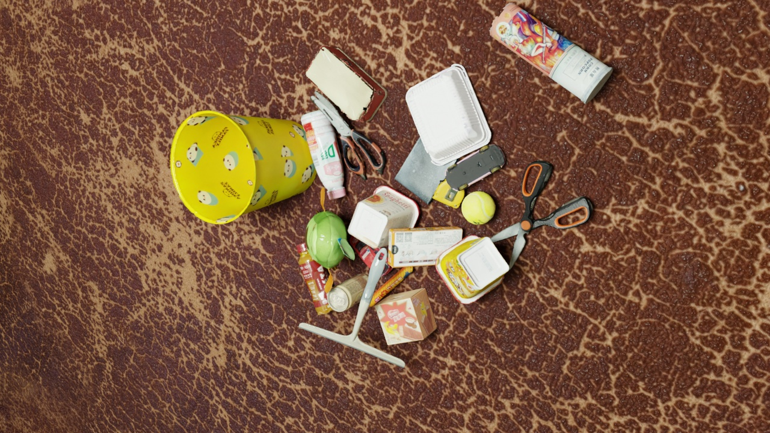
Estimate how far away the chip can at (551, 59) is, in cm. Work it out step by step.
Edges: (499, 15), (601, 88)
Actual size parallel to the image plane: about 22.1 cm
Size in pixels = sqrt((601 - 499)^2 + (88 - 15)^2) = 125 px
Focal length: about 550 px
Distance = focal length * actual size / size in pixels = 550 * 22.1 / 125 = 97.2 cm
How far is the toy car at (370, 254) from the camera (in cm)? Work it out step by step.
Edges: (349, 244), (392, 268)
Actual size parallel to the image plane: about 10.9 cm
Size in pixels = sqrt((392 - 349)^2 + (268 - 244)^2) = 49 px
Distance = focal length * actual size / size in pixels = 550 * 10.9 / 49 = 122.3 cm
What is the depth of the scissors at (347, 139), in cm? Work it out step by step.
Edges: (310, 99), (384, 167)
Actual size parallel to the image plane: about 21.8 cm
Size in pixels = sqrt((384 - 310)^2 + (167 - 99)^2) = 100 px
Distance = focal length * actual size / size in pixels = 550 * 21.8 / 100 = 119.9 cm
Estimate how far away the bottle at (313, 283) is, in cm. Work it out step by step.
Edges: (302, 243), (329, 312)
Actual size parallel to the image plane: about 17.7 cm
Size in pixels = sqrt((329 - 302)^2 + (312 - 243)^2) = 74 px
Distance = focal length * actual size / size in pixels = 550 * 17.7 / 74 = 131.6 cm
